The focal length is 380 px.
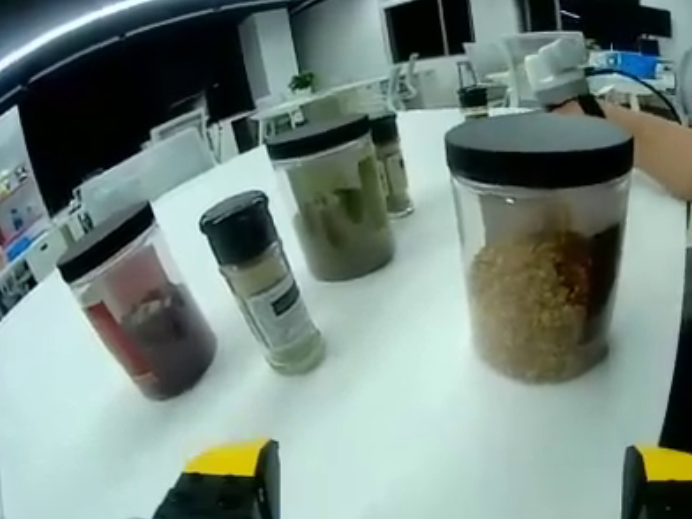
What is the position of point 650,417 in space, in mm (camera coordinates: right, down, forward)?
(138, 75, 119)

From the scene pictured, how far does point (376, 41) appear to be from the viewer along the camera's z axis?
486.3 cm

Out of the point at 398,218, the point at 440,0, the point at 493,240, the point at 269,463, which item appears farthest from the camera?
the point at 440,0

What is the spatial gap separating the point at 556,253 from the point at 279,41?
685.6cm

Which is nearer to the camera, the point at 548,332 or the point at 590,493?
the point at 590,493

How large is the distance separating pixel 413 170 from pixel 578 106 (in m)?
0.244

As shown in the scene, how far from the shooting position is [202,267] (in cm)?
42.6

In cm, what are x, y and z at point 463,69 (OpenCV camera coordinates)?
(130.8, -236.3, 398.7)

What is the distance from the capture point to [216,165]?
3.898 ft

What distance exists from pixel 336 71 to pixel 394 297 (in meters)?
6.260

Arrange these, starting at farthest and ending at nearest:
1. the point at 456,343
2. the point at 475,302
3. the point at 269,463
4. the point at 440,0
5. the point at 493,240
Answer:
the point at 440,0 > the point at 456,343 > the point at 475,302 > the point at 493,240 > the point at 269,463

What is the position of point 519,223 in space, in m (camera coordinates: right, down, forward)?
(0.064, -0.014, 0.128)

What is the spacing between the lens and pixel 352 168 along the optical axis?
0.269m

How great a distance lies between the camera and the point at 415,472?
0.147 metres

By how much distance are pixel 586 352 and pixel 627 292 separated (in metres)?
0.085

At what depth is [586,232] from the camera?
0.388 ft

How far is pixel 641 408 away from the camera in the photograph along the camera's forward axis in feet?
0.411

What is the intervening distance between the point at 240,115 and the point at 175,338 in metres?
5.952

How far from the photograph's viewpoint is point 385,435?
170mm

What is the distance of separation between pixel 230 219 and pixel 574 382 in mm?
193

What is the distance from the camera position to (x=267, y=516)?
84mm

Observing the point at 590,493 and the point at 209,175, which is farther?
the point at 209,175

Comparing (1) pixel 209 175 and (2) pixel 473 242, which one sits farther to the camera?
(1) pixel 209 175
